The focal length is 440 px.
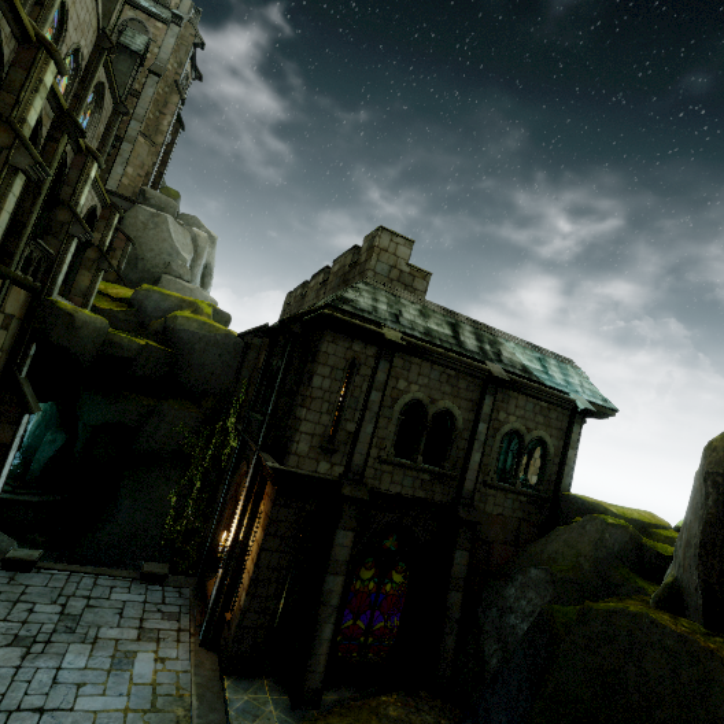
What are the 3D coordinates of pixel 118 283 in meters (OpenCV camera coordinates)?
(-14.91, -4.89, 27.71)

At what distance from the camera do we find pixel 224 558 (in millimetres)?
13051

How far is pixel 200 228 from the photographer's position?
1597 inches

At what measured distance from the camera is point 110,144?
2797 cm

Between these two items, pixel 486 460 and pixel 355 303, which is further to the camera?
pixel 486 460

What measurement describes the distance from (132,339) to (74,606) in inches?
432

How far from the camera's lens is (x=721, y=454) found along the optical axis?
629 centimetres

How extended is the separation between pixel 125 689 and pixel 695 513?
40.5ft

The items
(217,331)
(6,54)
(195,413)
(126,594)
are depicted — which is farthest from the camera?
(217,331)

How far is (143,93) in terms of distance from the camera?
31.0 meters

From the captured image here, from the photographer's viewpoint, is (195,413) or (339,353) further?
(195,413)

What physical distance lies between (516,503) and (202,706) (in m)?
10.1

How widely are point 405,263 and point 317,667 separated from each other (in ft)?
38.2

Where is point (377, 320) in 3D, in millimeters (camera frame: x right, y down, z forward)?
(492, -1216, 12608)

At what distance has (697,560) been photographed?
6.18 m

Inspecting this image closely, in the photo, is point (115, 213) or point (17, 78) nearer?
point (17, 78)

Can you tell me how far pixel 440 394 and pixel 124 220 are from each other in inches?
1056

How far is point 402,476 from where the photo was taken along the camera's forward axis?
1267 centimetres

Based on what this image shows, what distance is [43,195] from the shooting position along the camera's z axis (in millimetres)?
14161

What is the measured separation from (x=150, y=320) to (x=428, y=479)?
61.0 ft

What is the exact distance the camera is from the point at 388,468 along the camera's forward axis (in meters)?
12.5

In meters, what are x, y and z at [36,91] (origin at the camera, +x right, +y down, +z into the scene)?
(-8.10, -6.78, 11.27)

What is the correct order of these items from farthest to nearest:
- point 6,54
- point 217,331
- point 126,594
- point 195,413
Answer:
point 217,331, point 195,413, point 126,594, point 6,54
